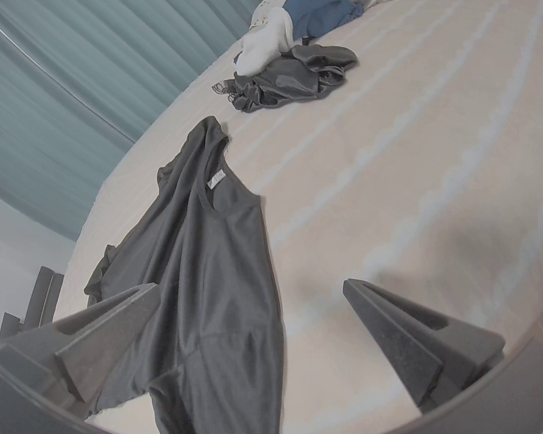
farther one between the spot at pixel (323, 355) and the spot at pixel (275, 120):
the spot at pixel (275, 120)
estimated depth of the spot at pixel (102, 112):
1.109 meters
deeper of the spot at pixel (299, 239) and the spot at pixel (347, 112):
the spot at pixel (347, 112)
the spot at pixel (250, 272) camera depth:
0.188 meters
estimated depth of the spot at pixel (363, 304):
0.083 meters
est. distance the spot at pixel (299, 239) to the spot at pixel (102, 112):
1.819 meters
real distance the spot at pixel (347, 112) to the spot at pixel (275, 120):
0.116 meters
